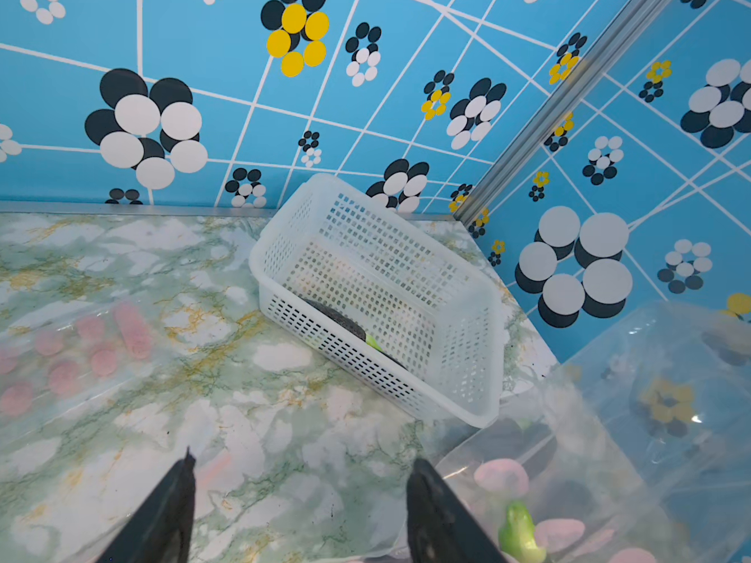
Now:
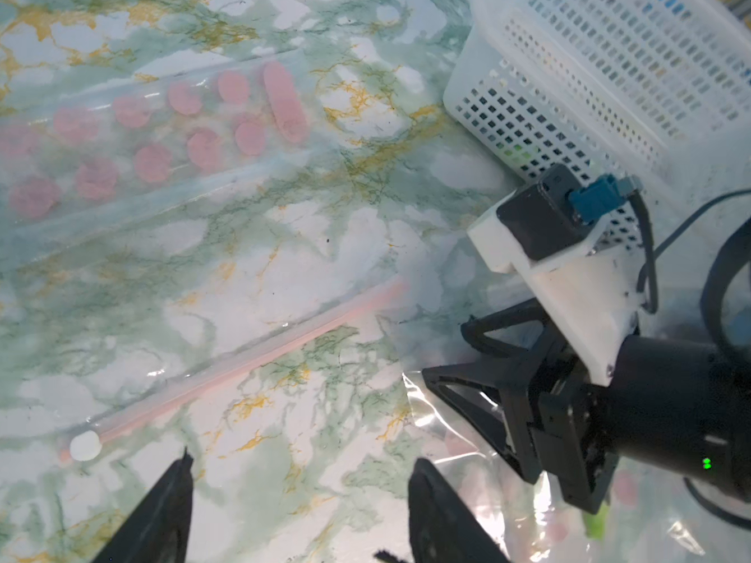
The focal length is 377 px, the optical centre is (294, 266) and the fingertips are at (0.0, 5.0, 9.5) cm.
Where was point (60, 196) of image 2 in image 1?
out of view
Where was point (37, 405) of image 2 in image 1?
out of view
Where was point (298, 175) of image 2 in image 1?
[143, 384]
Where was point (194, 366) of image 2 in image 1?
out of view
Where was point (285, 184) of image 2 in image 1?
[132, 394]
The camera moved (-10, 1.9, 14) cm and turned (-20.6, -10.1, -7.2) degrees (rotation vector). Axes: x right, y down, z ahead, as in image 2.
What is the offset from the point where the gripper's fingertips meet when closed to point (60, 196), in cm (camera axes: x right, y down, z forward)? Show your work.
In image 1: out of view, so can't triangulate
Estimated depth ≈ 27.1 cm
Right of the camera ≈ -17.0 cm
Down from the camera ≈ -4.7 cm
Offset = (right, down, depth) - fingertips = (-17.0, -4.7, 27.1) - (0.0, 5.0, 9.5) = (-17.0, -9.7, 17.6) cm
Is that point where the fingertips would close? no
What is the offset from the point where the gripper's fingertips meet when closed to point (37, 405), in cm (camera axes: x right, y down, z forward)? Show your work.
In image 1: out of view, so can't triangulate
Estimated depth ≈ 23.5 cm
Right of the camera ≈ -16.1 cm
Down from the camera ≈ 8.2 cm
Offset = (right, down, depth) - fingertips = (-16.1, 8.2, 23.5) - (0.0, 5.0, 9.5) = (-16.1, 3.2, 14.0) cm
Is that point where the fingertips would close? no
